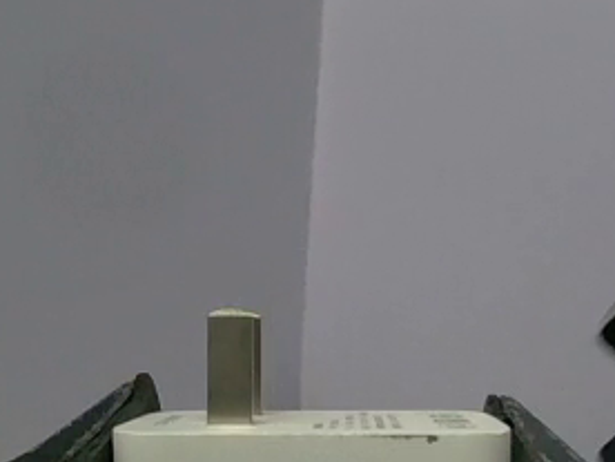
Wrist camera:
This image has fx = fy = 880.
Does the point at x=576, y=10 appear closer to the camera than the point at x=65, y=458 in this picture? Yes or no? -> No
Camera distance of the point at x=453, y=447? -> 109 mm
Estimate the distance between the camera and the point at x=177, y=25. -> 786 mm
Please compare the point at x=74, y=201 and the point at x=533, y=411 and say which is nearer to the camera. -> The point at x=74, y=201
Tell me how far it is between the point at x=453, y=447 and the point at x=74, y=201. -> 657 mm
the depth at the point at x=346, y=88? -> 954 mm
